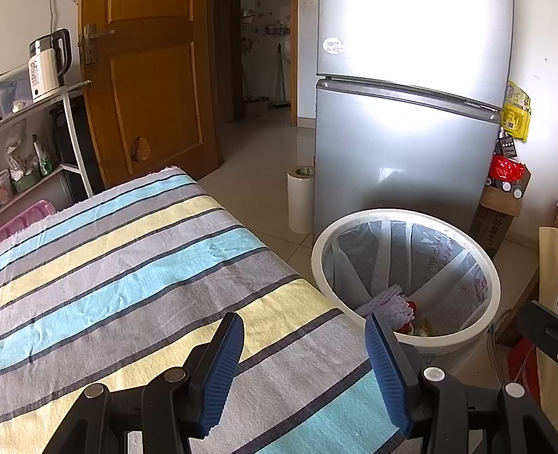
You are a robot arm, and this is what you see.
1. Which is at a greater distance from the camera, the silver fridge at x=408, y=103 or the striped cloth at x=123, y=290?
The silver fridge is the farther one.
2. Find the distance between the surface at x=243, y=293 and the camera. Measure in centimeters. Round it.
It's 24cm away.
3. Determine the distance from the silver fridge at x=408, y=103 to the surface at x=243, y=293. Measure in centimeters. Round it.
Roughly 59cm in a straight line.
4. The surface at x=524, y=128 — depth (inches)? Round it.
The depth is 29in.
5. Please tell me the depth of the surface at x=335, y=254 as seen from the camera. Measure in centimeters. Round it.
39cm, roughly.
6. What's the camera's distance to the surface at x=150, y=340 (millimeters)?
Around 197mm.
